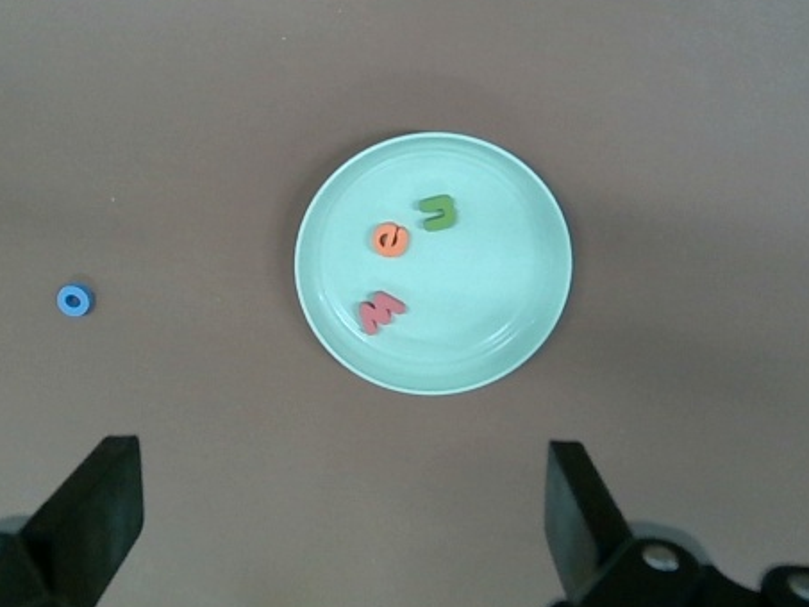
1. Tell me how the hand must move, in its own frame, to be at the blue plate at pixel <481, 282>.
7.9 centimetres to the right, then 4.1 centimetres down, then 35.4 centimetres forward.
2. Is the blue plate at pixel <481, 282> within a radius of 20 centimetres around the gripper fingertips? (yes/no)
No.
